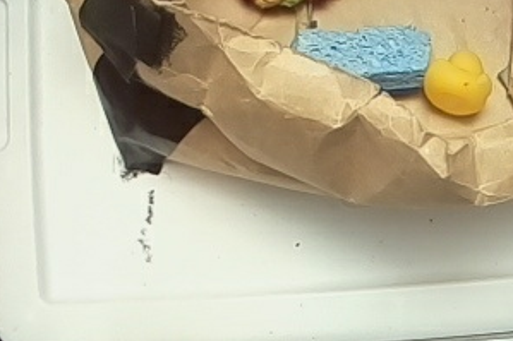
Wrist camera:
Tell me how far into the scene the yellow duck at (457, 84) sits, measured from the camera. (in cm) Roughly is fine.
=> 27 cm.
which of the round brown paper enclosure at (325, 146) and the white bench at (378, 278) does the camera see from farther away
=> The white bench.
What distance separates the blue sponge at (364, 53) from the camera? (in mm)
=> 267 mm.
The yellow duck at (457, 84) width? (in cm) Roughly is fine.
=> 3 cm.
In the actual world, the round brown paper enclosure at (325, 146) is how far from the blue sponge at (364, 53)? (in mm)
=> 95 mm.
